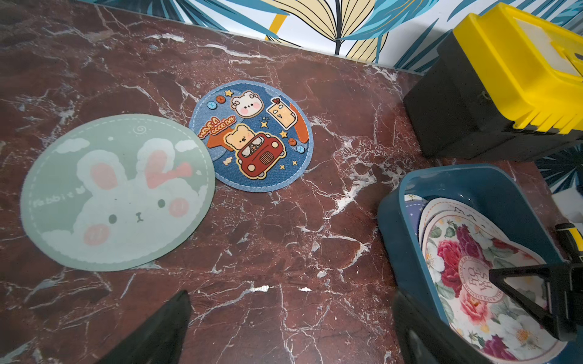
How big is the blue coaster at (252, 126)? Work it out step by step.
True size ≈ 18.1 cm
Edges: (227, 83), (283, 187)
Apparent size = √((283 - 227)² + (187 - 83)²) = 118 px
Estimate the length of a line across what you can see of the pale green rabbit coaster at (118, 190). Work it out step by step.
True size ≈ 17.4 cm
Edges: (90, 122), (144, 262)
Apparent size = √((144 - 90)² + (262 - 122)²) = 150 px
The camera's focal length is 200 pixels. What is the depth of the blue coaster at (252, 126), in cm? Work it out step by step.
Distance from the camera = focal length × true size / apparent size = 200 × 18.1 / 118 = 30.7 cm
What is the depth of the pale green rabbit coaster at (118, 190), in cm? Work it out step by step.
Distance from the camera = focal length × true size / apparent size = 200 × 17.4 / 150 = 23.2 cm
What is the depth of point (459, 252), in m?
0.293
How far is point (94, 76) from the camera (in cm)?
27.0
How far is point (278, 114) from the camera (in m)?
0.331
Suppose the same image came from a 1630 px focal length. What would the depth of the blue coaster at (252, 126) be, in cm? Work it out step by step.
Distance from the camera = focal length × true size / apparent size = 1630 × 18.1 / 118 = 250.0 cm
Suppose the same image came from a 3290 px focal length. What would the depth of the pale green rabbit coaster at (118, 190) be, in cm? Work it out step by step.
Distance from the camera = focal length × true size / apparent size = 3290 × 17.4 / 150 = 381.6 cm
